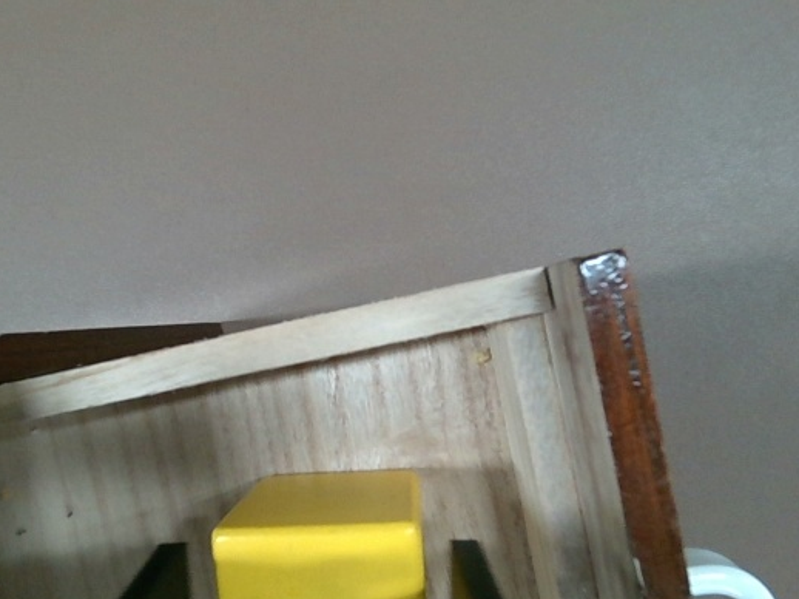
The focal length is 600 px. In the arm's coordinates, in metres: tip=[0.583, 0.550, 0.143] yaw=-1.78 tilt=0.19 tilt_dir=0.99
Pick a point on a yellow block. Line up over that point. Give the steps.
Yellow block: pixel (318, 551)
Where the gripper would land: (319, 564)
Offset right in the image ≈ 0.006 m
Offset up in the image ≈ 0.014 m
Image right, in the arm's axes = (cos(yaw), sin(yaw)) = (cos(-1.78), sin(-1.78)) = (-0.208, -0.978)
Image up, in the arm's axes = (-sin(yaw), cos(yaw)) = (0.978, -0.208)
Move = offset right * image right + offset up * image up = 0.006 * (-0.208, -0.978) + 0.014 * (0.978, -0.208) = (0.012, -0.009) m
Goal = tip + move = (0.583, 0.550) + (0.012, -0.009) = (0.595, 0.541) m
Distance to move = sqrt(0.012^2 + (-0.009)^2) = 0.015 m
Lined up to begin with (within 0.02 m)? 0.015 < 0.02, so yes
